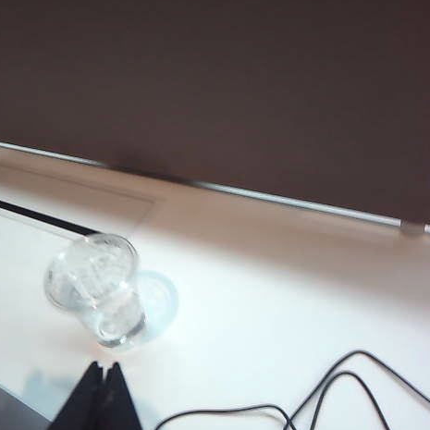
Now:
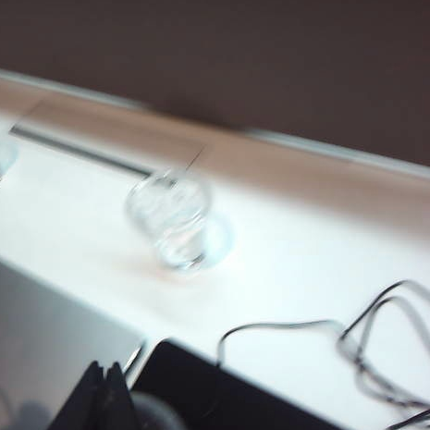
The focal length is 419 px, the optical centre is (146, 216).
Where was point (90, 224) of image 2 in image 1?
[29, 293]
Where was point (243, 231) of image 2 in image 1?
[187, 297]
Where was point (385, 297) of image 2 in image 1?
[334, 373]
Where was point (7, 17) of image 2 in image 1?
out of view
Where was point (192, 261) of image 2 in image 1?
[125, 335]
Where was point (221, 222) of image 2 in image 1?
[165, 287]
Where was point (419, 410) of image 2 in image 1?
out of view
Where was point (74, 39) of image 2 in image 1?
[21, 102]
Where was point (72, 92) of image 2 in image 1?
[31, 153]
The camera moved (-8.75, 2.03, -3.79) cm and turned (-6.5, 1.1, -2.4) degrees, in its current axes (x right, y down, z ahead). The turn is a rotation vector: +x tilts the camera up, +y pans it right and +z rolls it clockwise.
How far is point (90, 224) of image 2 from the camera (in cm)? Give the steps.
Same point in image 1: (29, 293)
Lens distortion: small
With the camera's turn undone = (29, 293) rotated by (6.5, -1.1, 2.4) degrees = (20, 240)
Parallax in x = 20 − 90 = -70 px
Pixels from centre = 20 − 146 = -126 px
Depth = (focal length × move right − pixels from centre × move ahead) ÷ parallax = (419 × (-8.75) − (-126) × (-3.79)) ÷ (-70) = (-3666.25 − 477.54) ÷ (-70) = -4143.79 ÷ (-70) = 59.2 cm
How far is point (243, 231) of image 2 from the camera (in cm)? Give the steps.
Same point in image 1: (187, 297)
Lens distortion: small
With the camera's turn undone = (187, 297) rotated by (6.5, -1.1, 2.4) degrees = (176, 250)
Parallax in x = 176 − 243 = -67 px
Pixels from centre = 176 − 146 = 30 px
Depth = (focal length × move right − pixels from centre × move ahead) ÷ parallax = (419 × (-8.75) − 30 × (-3.79)) ÷ (-67) = (-3666.25 − (-113.7)) ÷ (-67) = -3552.55 ÷ (-67) = 53.0 cm
